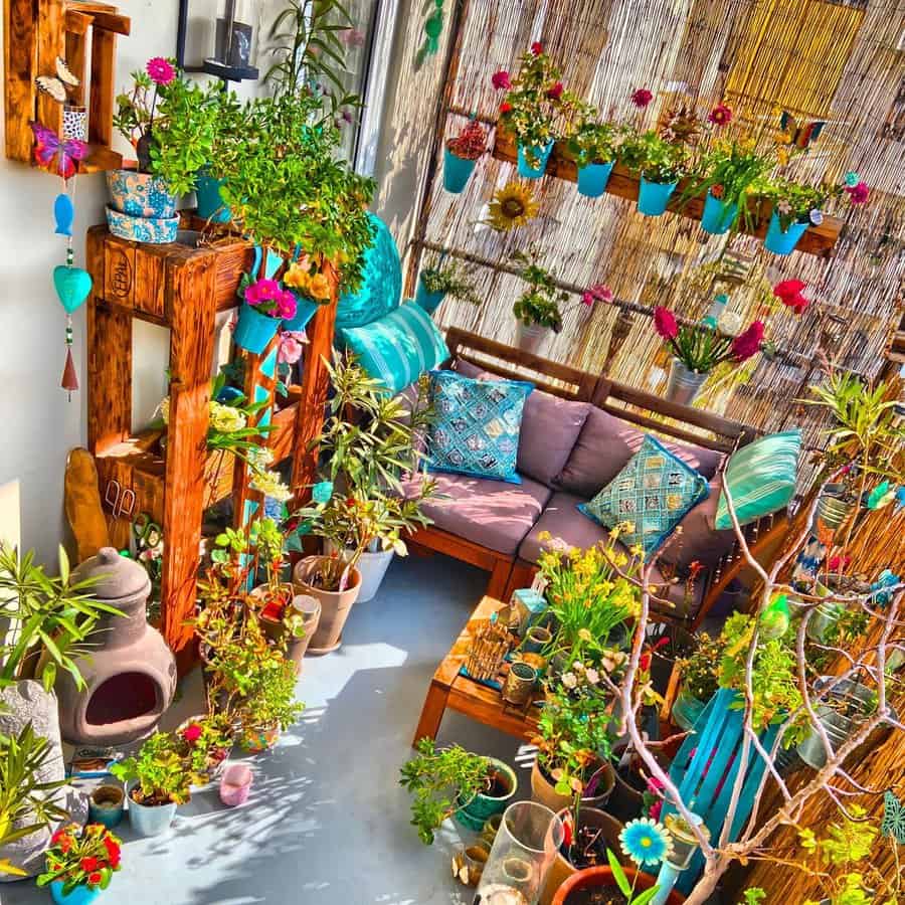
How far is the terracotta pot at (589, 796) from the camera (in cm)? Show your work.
Endpoints: (530, 787), (613, 787)
Physical size ≈ 24.8 cm
Apparent size = 613 - 530 = 83 px
Focal length ≈ 830 px
Distance from the camera = focal length × physical size / apparent size = 830 × 24.8 / 83 = 248.0 cm
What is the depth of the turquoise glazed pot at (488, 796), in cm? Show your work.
Endpoints: (506, 764), (471, 831)
Physical size ≈ 23.0 cm
Apparent size = √((506 - 471)² + (831 - 764)²) = 76 px
Distance from the camera = focal length × physical size / apparent size = 830 × 23.0 / 76 = 251.2 cm
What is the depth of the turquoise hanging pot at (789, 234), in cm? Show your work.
Endpoints: (779, 215), (768, 252)
Physical size ≈ 15.6 cm
Apparent size = √((779 - 768)² + (252 - 215)²) = 39 px
Distance from the camera = focal length × physical size / apparent size = 830 × 15.6 / 39 = 332.0 cm
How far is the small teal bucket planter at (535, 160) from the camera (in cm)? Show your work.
Endpoints: (535, 145), (535, 179)
Physical size ≈ 14.8 cm
Apparent size = 179 - 145 = 34 px
Distance from the camera = focal length × physical size / apparent size = 830 × 14.8 / 34 = 361.3 cm
